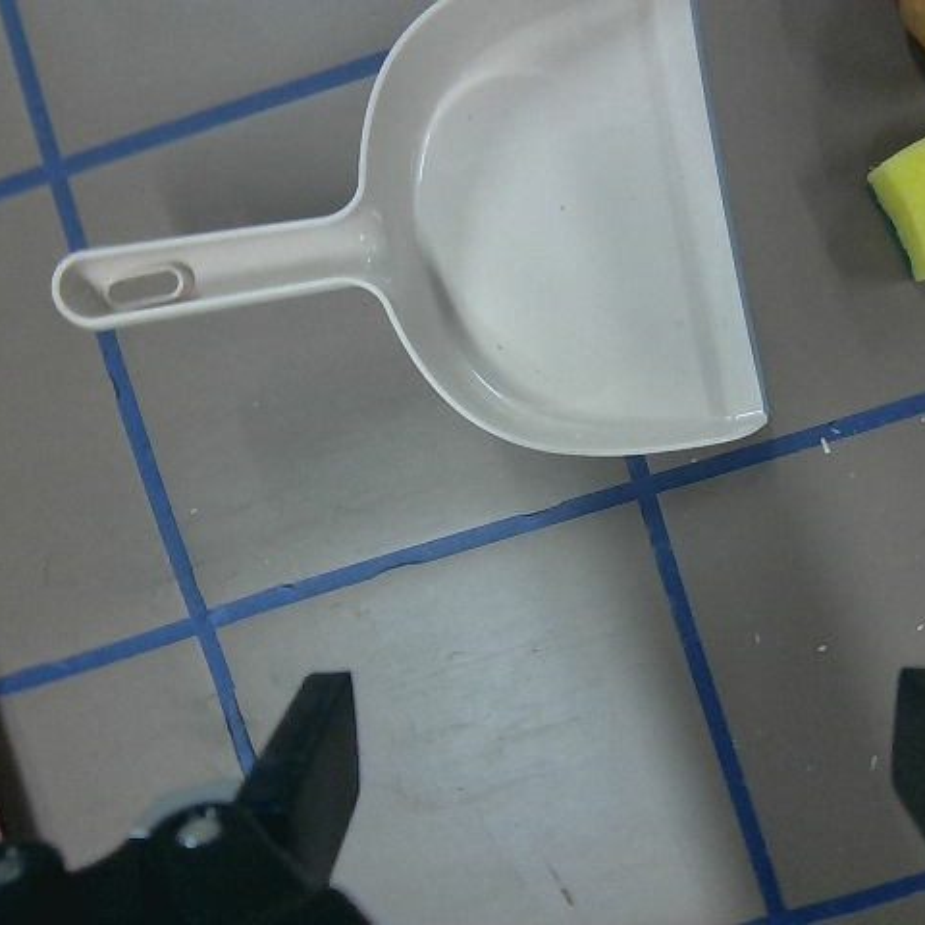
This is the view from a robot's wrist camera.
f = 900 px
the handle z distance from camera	385 millimeters
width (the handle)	32 millimeters
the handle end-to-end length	134 millimeters
